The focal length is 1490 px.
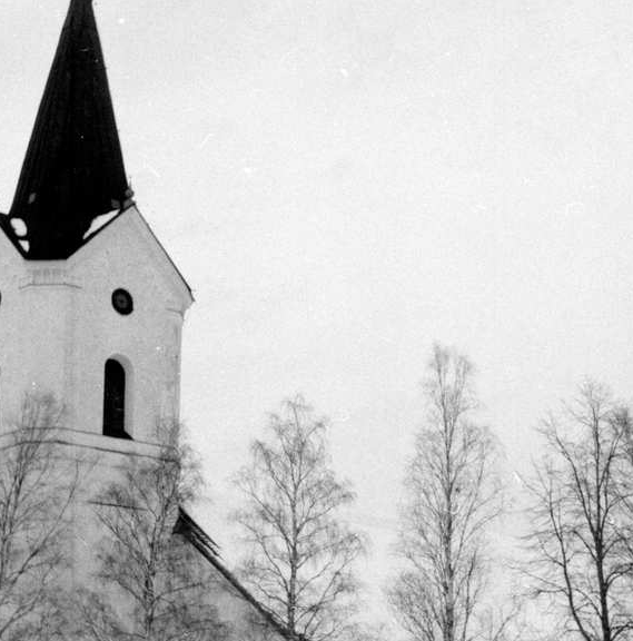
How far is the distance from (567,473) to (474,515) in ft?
9.50

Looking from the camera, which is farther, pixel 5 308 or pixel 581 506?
pixel 5 308

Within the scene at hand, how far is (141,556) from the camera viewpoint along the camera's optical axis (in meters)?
33.3

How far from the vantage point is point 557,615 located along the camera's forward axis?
1368 inches

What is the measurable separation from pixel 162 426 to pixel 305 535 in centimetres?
570

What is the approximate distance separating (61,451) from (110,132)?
936cm

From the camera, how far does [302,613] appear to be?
32803mm

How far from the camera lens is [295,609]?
3281 centimetres

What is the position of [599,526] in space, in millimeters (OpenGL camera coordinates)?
(5794, -4235, -30209)

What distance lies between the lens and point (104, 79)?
41.2 meters

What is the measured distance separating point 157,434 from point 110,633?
5.78 metres

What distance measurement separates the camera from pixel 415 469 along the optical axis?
3372cm

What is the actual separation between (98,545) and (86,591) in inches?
48.9

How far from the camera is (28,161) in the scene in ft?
132

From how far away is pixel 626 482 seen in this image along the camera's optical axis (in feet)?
100

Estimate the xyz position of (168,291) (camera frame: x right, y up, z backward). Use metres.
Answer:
(-3.89, 0.77, -39.57)

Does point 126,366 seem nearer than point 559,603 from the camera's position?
No

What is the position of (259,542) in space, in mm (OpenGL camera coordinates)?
(-1272, -4994, -33506)

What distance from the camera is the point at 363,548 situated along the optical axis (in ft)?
110

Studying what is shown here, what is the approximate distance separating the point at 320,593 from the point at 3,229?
43.3ft
